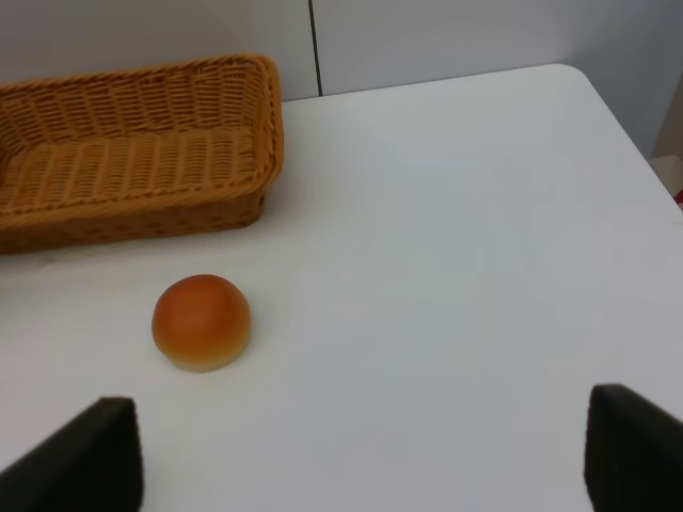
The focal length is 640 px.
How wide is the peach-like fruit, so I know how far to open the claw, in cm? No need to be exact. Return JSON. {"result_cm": 7}
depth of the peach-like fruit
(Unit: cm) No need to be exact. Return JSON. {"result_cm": 42}
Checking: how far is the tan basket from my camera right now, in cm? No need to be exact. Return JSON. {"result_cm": 51}
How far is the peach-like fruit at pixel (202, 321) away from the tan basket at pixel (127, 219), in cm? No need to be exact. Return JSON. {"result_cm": 14}
